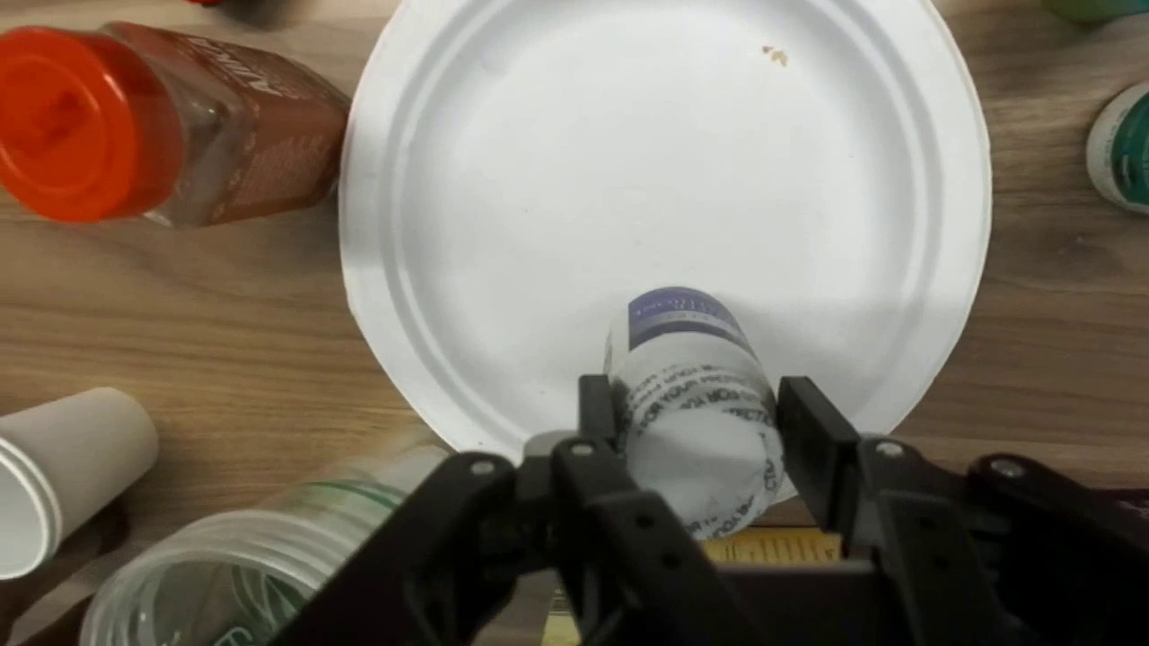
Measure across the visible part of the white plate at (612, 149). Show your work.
Actual size ≈ 21.8 cm
Opposite edges: (341, 229), (988, 229)
Size in pixels = 988 - 341 = 647 px
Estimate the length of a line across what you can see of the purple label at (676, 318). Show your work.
Actual size ≈ 3.1 cm
Opposite edges: (629, 317), (736, 321)
Size in pixels = sqrt((736 - 629)^2 + (321 - 317)^2) = 107 px
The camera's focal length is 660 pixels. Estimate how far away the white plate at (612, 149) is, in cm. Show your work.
Depth = focal length * actual size / size in pixels = 660 * 21.8 / 647 = 22.2 cm
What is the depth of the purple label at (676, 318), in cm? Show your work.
Depth = focal length * actual size / size in pixels = 660 * 3.1 / 107 = 19.1 cm
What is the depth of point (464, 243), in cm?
25.3
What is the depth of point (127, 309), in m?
0.29
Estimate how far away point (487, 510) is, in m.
0.11
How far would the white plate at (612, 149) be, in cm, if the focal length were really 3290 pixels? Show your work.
Depth = focal length * actual size / size in pixels = 3290 * 21.8 / 647 = 110.9 cm
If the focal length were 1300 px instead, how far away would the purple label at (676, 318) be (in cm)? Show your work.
Depth = focal length * actual size / size in pixels = 1300 * 3.1 / 107 = 37.7 cm
